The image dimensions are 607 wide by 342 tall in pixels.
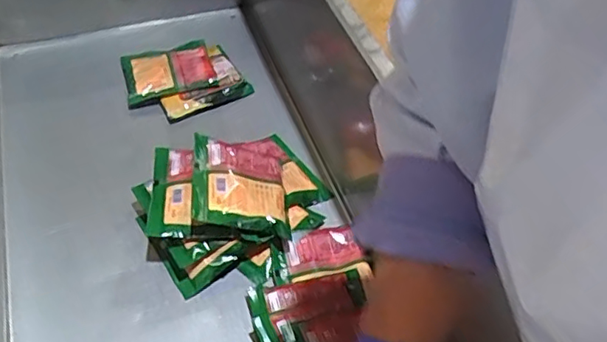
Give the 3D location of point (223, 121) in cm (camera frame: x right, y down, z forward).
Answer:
(-13.1, -7.9, 93.7)

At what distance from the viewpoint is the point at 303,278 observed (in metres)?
0.71

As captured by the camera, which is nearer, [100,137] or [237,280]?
[237,280]

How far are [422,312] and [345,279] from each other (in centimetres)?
34.2

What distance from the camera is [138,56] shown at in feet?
3.28

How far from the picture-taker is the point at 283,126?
977 mm

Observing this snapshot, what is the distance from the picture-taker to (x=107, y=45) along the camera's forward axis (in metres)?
0.99

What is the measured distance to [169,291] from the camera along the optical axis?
707 millimetres

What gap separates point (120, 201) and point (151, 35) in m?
0.37

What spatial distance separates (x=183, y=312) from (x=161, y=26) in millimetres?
563

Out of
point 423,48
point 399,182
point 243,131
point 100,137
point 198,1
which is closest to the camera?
point 423,48

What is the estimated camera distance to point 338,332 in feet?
2.06

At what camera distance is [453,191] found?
0.37 meters

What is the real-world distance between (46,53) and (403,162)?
2.546ft

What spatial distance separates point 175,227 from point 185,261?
46 mm

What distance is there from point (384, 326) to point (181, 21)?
2.680 feet

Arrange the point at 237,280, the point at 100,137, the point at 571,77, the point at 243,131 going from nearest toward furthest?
the point at 571,77, the point at 237,280, the point at 100,137, the point at 243,131

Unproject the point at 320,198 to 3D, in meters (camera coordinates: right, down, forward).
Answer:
(0.022, 0.039, 0.809)

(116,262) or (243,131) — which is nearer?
(116,262)

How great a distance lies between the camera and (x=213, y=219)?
686 mm

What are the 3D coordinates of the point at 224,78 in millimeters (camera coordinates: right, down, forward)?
(-130, -148, 947)

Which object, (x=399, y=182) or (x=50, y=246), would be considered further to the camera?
(x=50, y=246)

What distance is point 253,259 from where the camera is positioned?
0.74 metres
